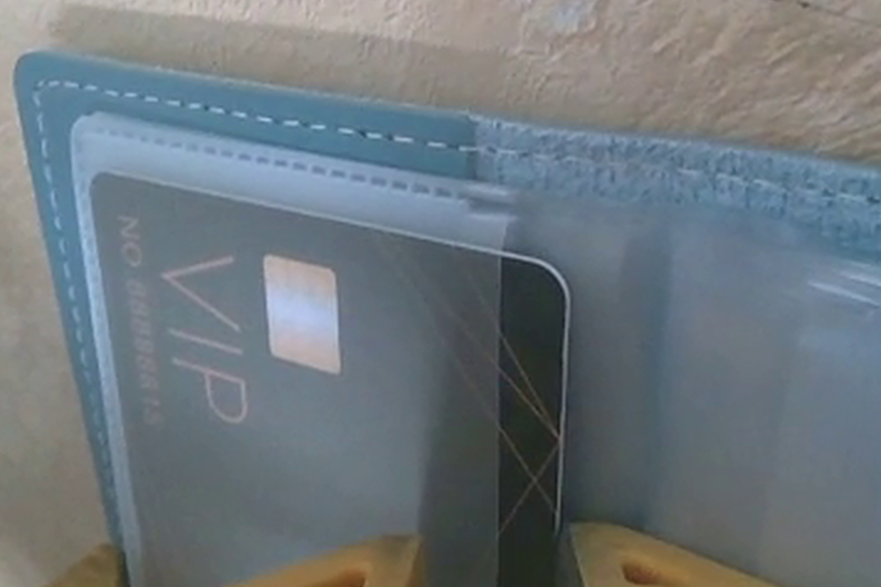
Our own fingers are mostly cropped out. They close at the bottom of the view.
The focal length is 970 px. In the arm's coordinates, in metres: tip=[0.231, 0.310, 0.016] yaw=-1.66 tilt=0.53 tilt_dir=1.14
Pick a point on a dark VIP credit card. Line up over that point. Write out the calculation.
Dark VIP credit card: pixel (534, 378)
Going straight down, the gripper lands at: (497, 573)
Offset right in the picture ≈ 0.005 m
Offset up in the picture ≈ 0.023 m
Picture right, in the arm's axes = (cos(yaw), sin(yaw)) = (cos(-1.66), sin(-1.66)) = (-0.089, -0.996)
Picture up, in the arm's axes = (-sin(yaw), cos(yaw)) = (0.996, -0.089)
Move = offset right × picture right + offset up × picture up = 0.005 × (-0.089, -0.996) + 0.023 × (0.996, -0.089) = (0.022, -0.007) m
Goal = tip + move = (0.231, 0.310) + (0.022, -0.007) = (0.253, 0.303) m
Length of the move = √(0.022² + (-0.007)²) = 0.023 m
Lined up to begin with (within 0.02 m)? 0.023 ≥ 0.02, so no
